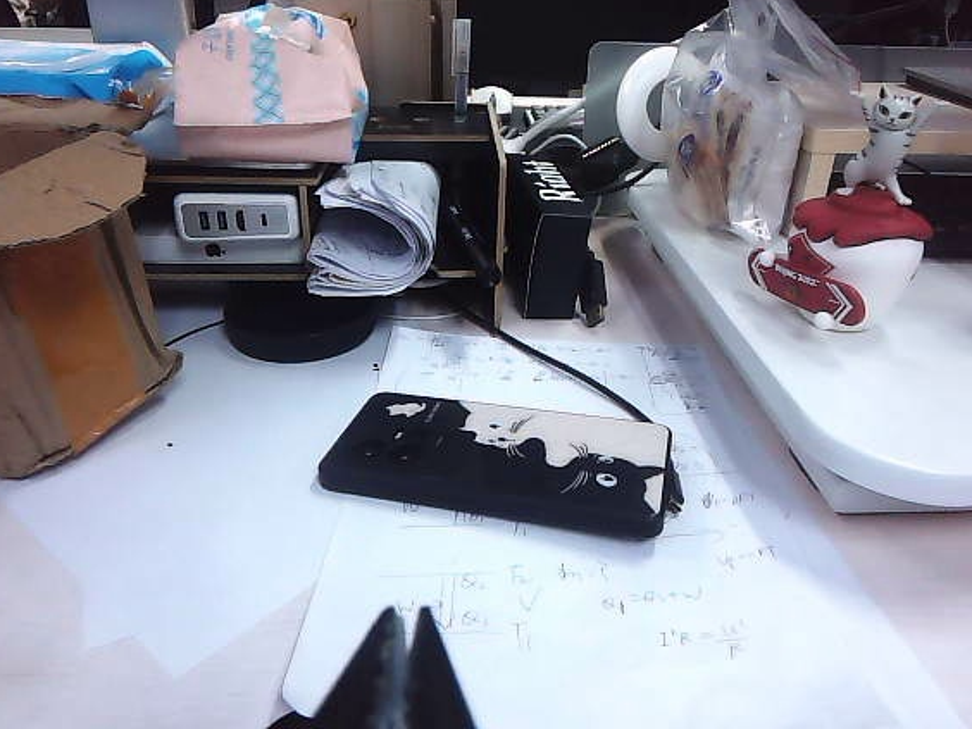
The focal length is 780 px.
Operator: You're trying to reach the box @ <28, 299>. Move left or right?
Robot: Left.
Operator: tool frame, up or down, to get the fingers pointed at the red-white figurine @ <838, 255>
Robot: Down.
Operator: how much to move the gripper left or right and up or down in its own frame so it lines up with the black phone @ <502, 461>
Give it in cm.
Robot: Right: 1.2 cm; down: 18.2 cm.
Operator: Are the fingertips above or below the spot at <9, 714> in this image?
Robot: Above.
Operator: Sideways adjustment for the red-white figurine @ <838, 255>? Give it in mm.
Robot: Right: 176 mm.
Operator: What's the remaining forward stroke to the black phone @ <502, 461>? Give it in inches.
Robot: About 9.0 in.
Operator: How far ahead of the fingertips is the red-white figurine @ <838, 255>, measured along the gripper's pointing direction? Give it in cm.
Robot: About 28.6 cm.
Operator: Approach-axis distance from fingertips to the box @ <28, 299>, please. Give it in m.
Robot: About 0.244 m.
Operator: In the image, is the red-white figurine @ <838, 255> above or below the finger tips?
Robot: Above.
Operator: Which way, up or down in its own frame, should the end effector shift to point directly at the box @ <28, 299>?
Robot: Down.
